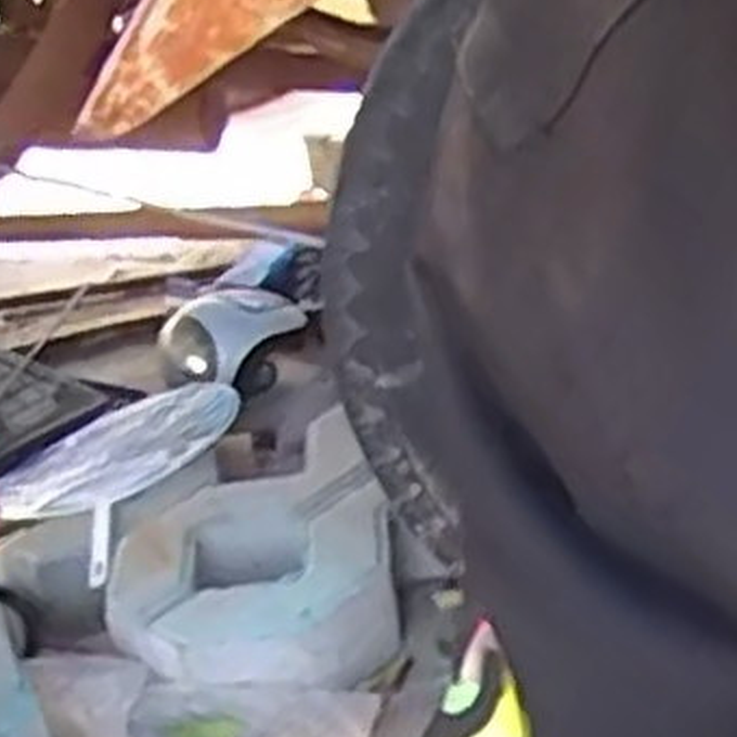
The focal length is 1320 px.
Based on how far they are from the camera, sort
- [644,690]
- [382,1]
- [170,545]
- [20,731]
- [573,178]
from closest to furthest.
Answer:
[573,178] < [644,690] < [20,731] < [382,1] < [170,545]

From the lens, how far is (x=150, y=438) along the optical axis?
1159mm

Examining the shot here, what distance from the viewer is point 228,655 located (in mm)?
884

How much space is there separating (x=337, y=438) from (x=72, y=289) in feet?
1.930

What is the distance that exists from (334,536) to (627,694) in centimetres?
71.2

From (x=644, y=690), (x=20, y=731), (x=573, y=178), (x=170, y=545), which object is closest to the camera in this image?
(x=573, y=178)

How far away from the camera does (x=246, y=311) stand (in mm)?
1317

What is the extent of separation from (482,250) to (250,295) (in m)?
1.126

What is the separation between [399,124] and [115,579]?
0.416 m

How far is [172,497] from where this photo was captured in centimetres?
104.9

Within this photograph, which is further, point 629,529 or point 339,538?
point 339,538

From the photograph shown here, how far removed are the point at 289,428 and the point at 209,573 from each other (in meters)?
0.314

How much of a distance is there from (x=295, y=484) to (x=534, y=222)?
827 millimetres

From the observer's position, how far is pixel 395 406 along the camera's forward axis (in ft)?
2.531

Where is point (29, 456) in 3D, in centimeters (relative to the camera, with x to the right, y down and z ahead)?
(-29.8, 7.7, 119.2)

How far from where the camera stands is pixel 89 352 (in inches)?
55.50

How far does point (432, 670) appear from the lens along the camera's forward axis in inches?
36.66

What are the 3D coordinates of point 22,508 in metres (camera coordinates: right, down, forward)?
(-0.276, 0.112, 1.084)

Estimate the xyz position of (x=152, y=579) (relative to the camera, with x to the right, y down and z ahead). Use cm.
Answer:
(-15.2, 14.9, 94.8)

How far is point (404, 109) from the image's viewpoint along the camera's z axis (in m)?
0.708

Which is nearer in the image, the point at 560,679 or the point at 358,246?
the point at 560,679

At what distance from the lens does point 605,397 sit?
0.719 ft
